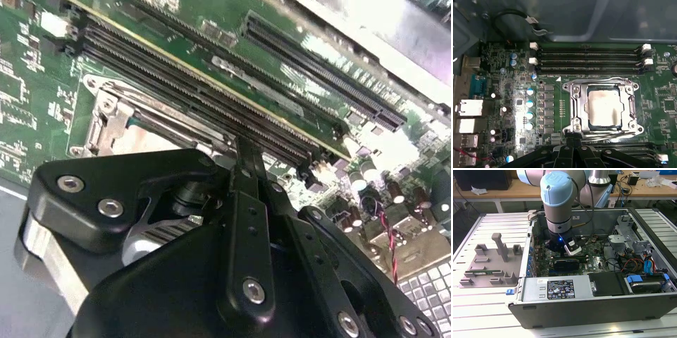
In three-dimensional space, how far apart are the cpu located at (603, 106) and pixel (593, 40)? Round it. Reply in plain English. A straight line from the cpu located at (603, 106) to pixel (593, 40) would be 9 centimetres long.
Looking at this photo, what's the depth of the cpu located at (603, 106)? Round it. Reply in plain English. Measured from the camera, the cpu located at (603, 106) is 17 centimetres away.
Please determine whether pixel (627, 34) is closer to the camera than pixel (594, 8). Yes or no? No
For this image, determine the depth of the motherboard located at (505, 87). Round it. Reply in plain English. The motherboard located at (505, 87) appears at a camera distance of 18 centimetres.
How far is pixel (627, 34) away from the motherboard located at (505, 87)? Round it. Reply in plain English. The Euclidean distance from pixel (627, 34) to the motherboard located at (505, 87) measures 17 centimetres.
